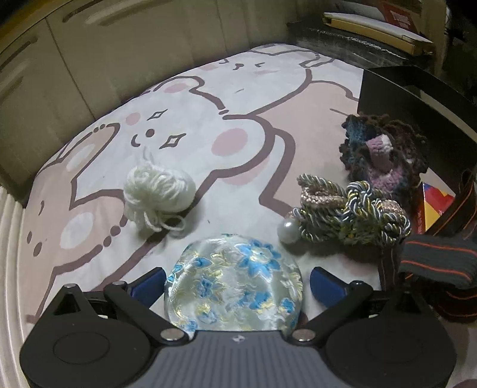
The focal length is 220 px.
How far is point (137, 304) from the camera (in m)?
0.076
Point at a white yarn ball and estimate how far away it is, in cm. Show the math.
Position in the image: (156, 192)
Edge pixels: (147, 227), (166, 168)
Span in pixels = √((166 - 147)² + (227 - 168)²) = 62 px
True span ≈ 5.0 cm
Distance from the camera = focal length · true span / span in pixels = 220 · 5.0 / 62 = 17.7 cm
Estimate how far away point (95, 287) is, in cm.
17.1
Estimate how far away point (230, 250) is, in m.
0.144
